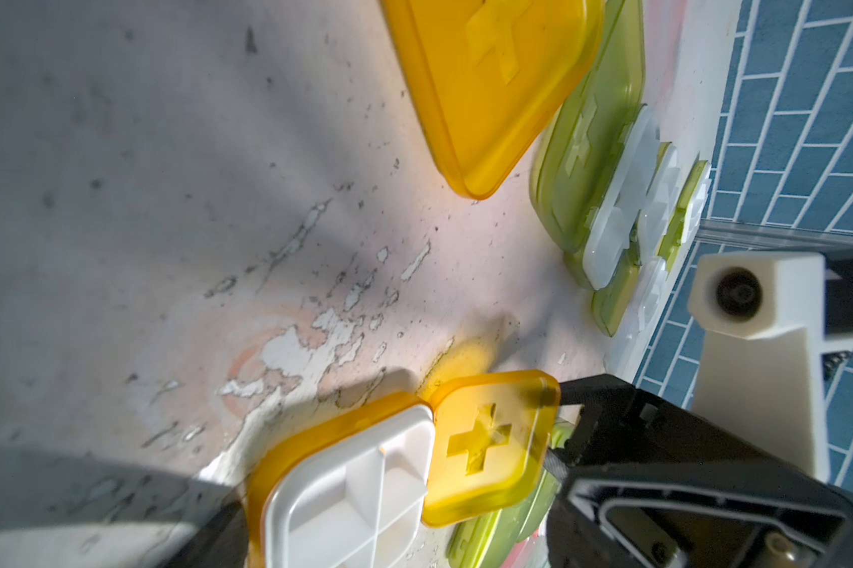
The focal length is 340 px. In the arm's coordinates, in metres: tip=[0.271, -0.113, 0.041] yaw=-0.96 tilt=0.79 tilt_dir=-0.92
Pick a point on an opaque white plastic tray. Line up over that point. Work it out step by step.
Opaque white plastic tray: pixel (342, 521)
Going straight down, the gripper lands at: (366, 475)
Error right in the image ≈ -0.006 m
Error up in the image ≈ -0.016 m
Image right, in the arm's axes = (cos(yaw), sin(yaw)) = (cos(-0.96), sin(-0.96)) = (0.574, -0.819)
Image up, in the arm's axes = (-sin(yaw), cos(yaw)) = (0.819, 0.574)
Move = error right × image right + error up × image up = -0.006 × (0.574, -0.819) + (-0.016) × (0.819, 0.574) = (-0.017, -0.004) m
New position = tip + move = (0.271, -0.113) + (-0.017, -0.004) = (0.254, -0.117) m
Length of the move = √((-0.017)² + (-0.004)²) = 0.017 m
Lined up before moving (within 0.02 m)? 0.017 < 0.02, so yes
